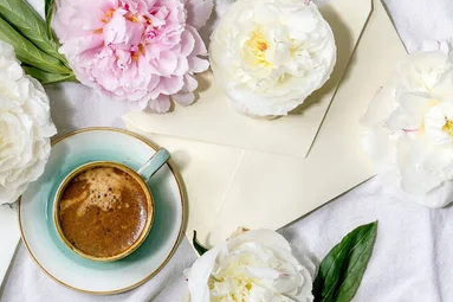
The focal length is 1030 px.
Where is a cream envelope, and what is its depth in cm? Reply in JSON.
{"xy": [284, 143], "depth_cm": 77.8}
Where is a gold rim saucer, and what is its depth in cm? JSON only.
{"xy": [173, 248], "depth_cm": 77.2}
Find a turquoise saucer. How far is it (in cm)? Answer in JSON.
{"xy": [68, 258], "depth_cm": 77.5}
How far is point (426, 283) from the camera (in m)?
0.789
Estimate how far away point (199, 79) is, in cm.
78.1
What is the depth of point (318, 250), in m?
0.790
